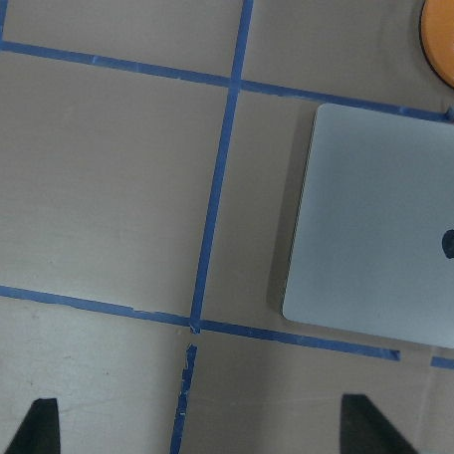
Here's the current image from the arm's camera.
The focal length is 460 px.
Input: The notebook seen at (377, 218): left or right of the hand? Tell me briefly.
Output: Right, I think.
Input: Still short of the notebook seen at (377, 218) after the jaws advance 10 centimeters straight ahead?
Output: Yes.
Input: From the gripper's perspective, how far above or below its aim is the notebook seen at (377, 218) in centimeters? Tell me briefly.
Output: 4.6 centimeters up.
